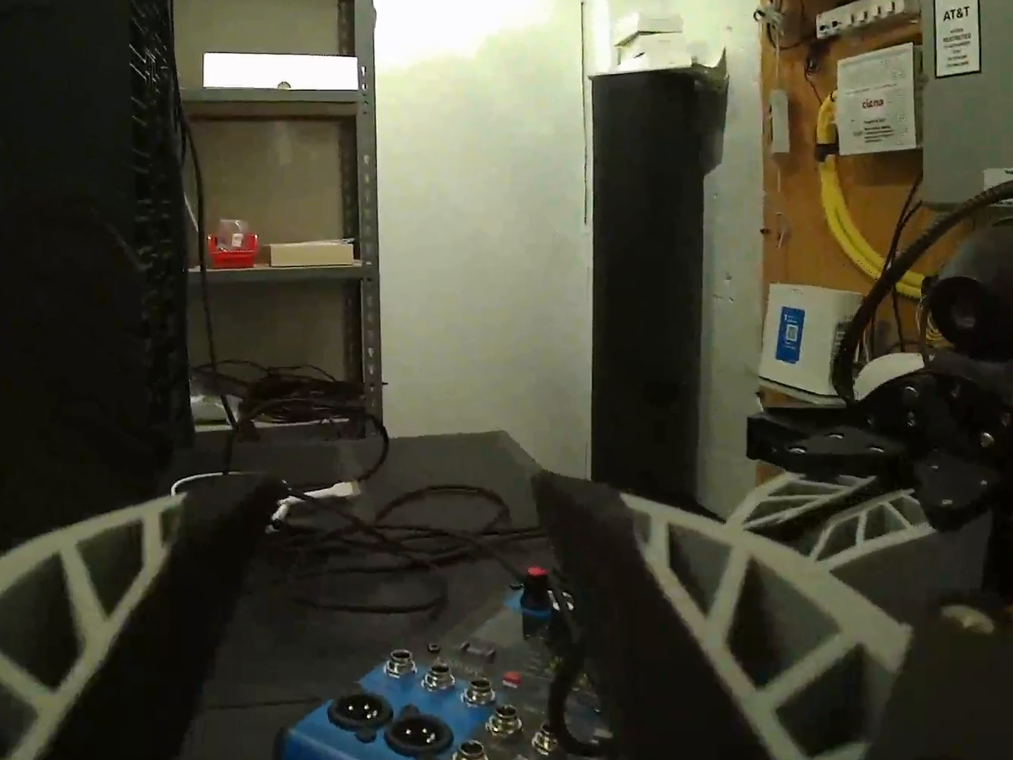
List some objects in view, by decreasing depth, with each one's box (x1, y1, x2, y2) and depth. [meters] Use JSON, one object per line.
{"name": "white box", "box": [613, 10, 683, 47], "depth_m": 1.811}
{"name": "black cylindrical column", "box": [591, 71, 704, 506], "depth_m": 1.787}
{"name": "white box", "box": [268, 240, 356, 267], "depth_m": 1.625}
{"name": "white box", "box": [203, 52, 359, 91], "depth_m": 1.580}
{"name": "white box", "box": [758, 284, 861, 398], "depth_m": 1.374}
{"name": "white box", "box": [836, 43, 921, 156], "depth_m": 1.180}

